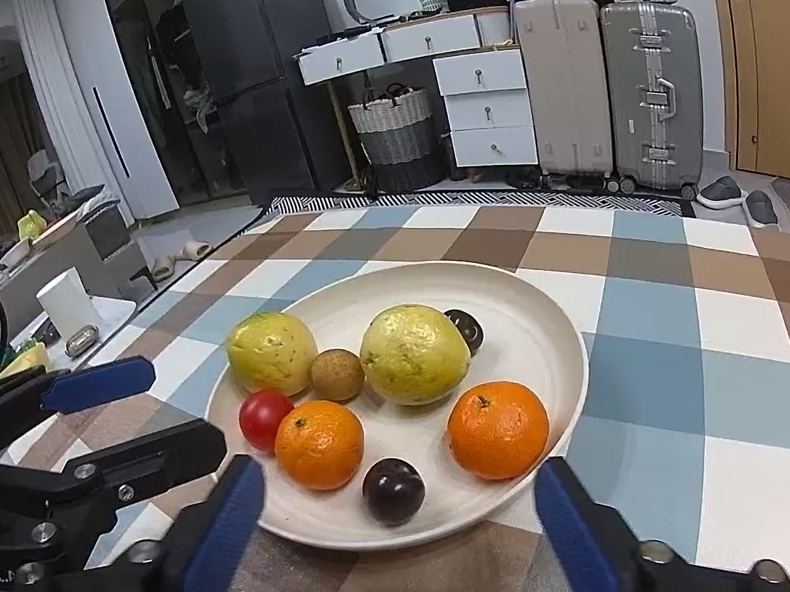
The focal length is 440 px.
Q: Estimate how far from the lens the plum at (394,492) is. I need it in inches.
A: 6.7 in
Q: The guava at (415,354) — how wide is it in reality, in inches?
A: 2.1 in
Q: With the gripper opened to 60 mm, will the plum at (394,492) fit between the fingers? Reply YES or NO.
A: YES
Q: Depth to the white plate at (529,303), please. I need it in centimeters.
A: 25.1 cm
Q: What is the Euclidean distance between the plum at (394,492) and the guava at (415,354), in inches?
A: 2.5 in
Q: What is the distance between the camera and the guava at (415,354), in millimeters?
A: 201 mm
